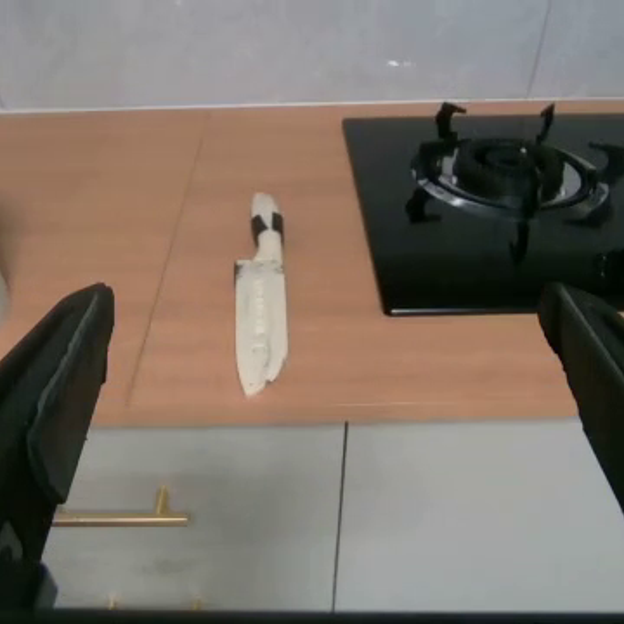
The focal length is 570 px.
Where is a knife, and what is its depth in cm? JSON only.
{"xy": [259, 274], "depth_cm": 48.9}
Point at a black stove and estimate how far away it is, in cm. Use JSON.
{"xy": [517, 201], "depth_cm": 60.6}
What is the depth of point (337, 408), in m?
0.41
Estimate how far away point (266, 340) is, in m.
0.43
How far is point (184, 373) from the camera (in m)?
0.42
